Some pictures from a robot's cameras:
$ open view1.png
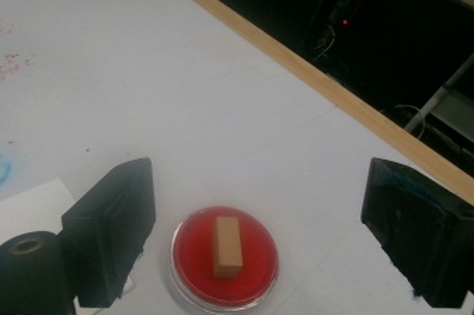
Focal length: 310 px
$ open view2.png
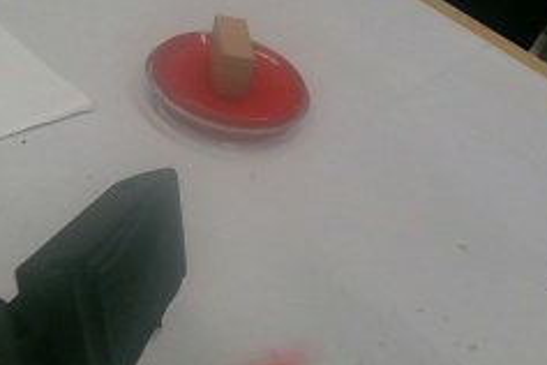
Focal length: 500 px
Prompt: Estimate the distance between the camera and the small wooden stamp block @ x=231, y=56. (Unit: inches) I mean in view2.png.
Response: About 8.5 inches.

